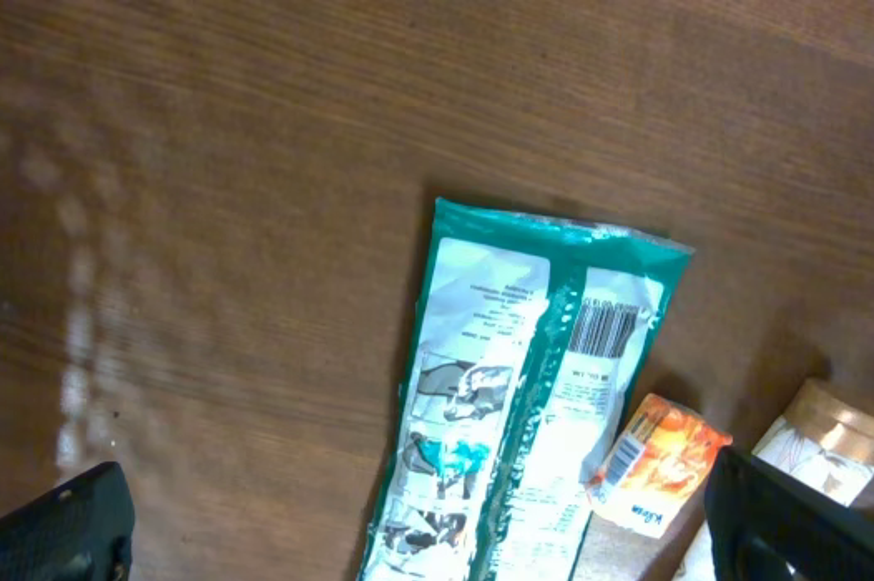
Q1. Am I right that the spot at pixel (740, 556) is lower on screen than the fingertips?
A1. Yes.

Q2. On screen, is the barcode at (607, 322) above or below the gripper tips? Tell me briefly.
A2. The barcode at (607, 322) appears above the gripper tips in the photo.

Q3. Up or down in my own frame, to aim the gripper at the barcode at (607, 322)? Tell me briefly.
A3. Move the gripper down.

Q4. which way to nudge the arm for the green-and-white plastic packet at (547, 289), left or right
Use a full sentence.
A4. To reach the green-and-white plastic packet at (547, 289), the hand has to go right.

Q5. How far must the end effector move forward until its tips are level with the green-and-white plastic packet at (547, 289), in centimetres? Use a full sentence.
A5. Measured along the approach axis, the fingertips are short of the green-and-white plastic packet at (547, 289) by 18.5 cm.

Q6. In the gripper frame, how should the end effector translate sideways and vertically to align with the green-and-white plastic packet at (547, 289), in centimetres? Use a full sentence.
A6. It's 7.3 cm right and 4.6 cm down in the gripper's frame.

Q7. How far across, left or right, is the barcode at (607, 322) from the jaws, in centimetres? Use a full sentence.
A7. The TCP must translate sideways to align with the barcode at (607, 322), by 10.7 cm right.

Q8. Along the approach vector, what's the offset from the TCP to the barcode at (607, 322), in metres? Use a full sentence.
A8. Along where the gripper points, the separation between its tips and the barcode at (607, 322) is 0.185 m.

